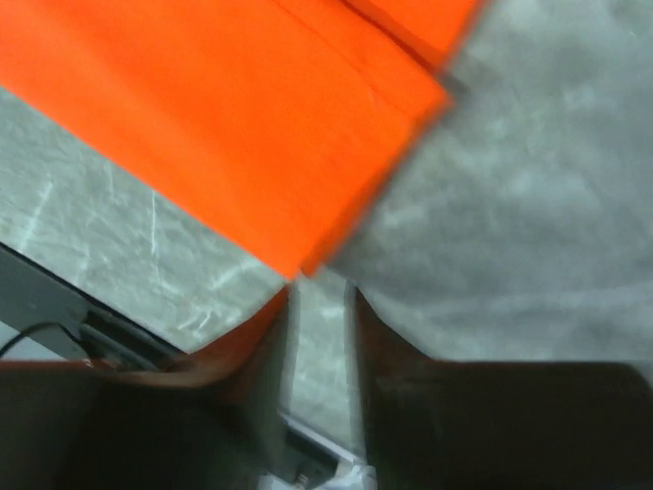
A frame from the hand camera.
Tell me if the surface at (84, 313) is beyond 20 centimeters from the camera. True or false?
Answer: True.
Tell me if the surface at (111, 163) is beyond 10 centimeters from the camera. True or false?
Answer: True.
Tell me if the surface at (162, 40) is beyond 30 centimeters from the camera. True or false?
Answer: False.
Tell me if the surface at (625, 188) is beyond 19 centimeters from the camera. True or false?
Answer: False.
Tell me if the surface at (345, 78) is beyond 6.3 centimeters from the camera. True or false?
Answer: True.
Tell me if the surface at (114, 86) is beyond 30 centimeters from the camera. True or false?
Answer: False.
